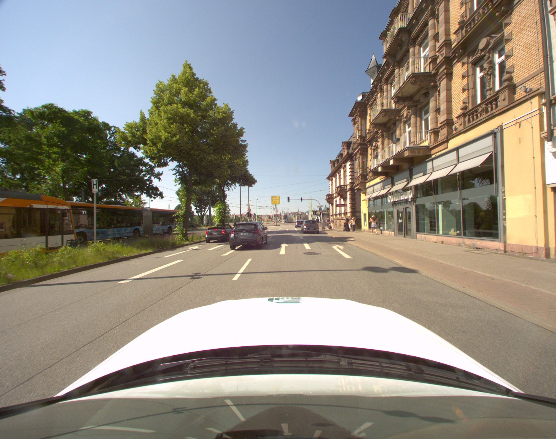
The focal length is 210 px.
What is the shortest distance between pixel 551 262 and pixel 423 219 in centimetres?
765

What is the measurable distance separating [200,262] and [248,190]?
2276 inches

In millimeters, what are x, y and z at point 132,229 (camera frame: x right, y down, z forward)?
(-15658, 1111, 21778)

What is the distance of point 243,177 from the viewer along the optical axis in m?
24.8

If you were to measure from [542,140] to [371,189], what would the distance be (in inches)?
539

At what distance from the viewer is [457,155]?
32.7ft

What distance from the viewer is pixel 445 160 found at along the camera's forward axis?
1073 cm

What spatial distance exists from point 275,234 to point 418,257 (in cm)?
1517

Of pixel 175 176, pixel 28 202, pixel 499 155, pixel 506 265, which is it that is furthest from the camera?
pixel 175 176

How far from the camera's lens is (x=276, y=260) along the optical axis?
760 cm

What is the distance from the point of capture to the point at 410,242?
12.0m

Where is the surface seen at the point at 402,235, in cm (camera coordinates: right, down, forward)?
(883, 122, 1521)

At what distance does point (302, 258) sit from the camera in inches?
313

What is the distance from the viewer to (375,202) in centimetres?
2002

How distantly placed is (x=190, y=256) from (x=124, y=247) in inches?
154

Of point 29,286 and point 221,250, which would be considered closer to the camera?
point 29,286

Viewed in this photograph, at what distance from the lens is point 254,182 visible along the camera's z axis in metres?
27.5

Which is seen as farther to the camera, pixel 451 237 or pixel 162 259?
pixel 451 237

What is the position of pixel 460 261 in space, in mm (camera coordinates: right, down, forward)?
(5939, 1413, 6921)

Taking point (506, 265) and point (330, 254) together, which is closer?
point (506, 265)

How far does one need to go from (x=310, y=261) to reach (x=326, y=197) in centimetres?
3592

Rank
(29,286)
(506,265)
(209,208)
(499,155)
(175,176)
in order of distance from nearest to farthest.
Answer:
1. (29,286)
2. (506,265)
3. (499,155)
4. (175,176)
5. (209,208)

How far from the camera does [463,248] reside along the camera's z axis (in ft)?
30.2
